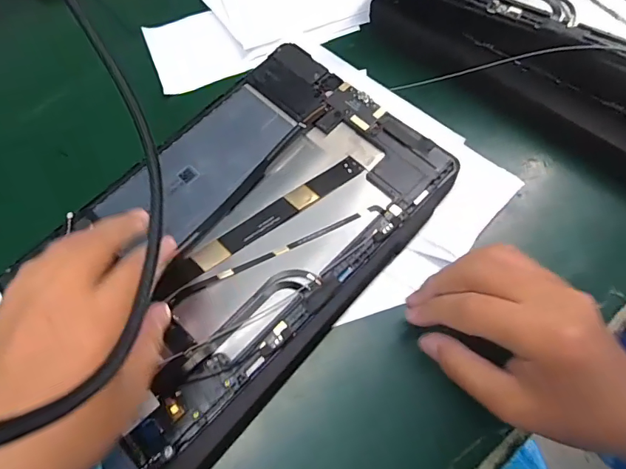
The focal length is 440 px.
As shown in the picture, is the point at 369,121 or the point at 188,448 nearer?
the point at 188,448

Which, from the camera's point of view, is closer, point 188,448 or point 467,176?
point 188,448

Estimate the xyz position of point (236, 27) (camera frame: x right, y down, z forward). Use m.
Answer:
(-0.059, -0.160, 0.349)

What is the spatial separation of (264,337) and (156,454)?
7.7cm

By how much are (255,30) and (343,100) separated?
111 mm

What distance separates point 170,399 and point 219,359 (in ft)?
0.10

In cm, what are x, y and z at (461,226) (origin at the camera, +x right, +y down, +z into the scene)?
(9.3, -0.5, 27.4)

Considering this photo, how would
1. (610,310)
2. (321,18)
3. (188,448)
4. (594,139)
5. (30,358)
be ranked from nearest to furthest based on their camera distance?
(30,358)
(188,448)
(610,310)
(594,139)
(321,18)

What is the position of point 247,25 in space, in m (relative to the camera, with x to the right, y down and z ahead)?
(-0.050, -0.162, 0.348)

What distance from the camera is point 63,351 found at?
0.524 ft

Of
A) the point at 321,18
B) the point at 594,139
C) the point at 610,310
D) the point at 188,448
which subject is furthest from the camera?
the point at 321,18

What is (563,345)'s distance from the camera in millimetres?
171

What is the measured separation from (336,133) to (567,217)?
15.4 centimetres

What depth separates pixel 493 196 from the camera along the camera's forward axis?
0.911 feet

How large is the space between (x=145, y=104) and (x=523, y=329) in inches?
11.40

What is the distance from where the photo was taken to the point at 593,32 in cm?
26.1

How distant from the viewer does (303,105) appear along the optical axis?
0.29m

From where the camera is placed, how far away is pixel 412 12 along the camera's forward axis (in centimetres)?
32.3

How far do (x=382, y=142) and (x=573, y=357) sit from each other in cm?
16.1

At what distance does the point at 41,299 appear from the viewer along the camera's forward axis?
0.17m

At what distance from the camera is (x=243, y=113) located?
29.6 centimetres

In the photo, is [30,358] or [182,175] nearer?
[30,358]

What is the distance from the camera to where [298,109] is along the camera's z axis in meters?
0.29
